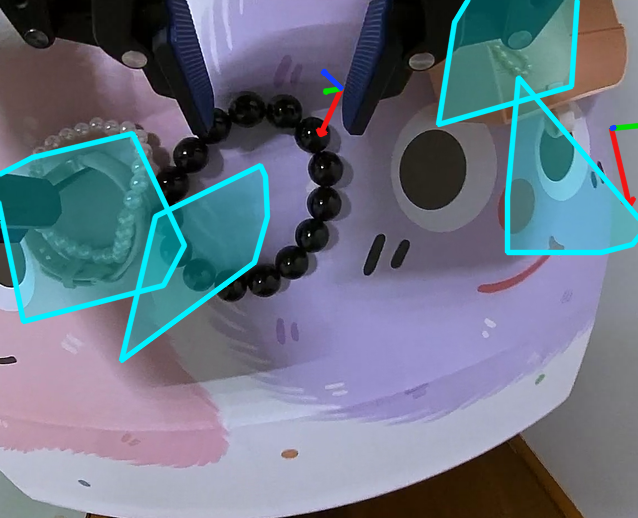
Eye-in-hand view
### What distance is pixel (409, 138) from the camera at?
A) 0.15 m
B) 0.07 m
A)

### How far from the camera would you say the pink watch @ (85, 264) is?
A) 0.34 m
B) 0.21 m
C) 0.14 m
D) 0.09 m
C)

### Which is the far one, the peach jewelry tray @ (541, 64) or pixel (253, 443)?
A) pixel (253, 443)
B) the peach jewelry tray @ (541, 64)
A)

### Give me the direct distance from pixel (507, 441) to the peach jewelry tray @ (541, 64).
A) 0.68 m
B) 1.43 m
B)

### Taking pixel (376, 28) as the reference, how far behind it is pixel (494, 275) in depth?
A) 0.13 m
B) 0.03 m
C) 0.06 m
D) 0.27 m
A)

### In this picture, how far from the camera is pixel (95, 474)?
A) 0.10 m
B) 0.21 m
B)

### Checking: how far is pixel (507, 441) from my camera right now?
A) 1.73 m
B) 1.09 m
B)

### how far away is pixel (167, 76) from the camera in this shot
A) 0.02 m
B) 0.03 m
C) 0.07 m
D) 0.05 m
C)

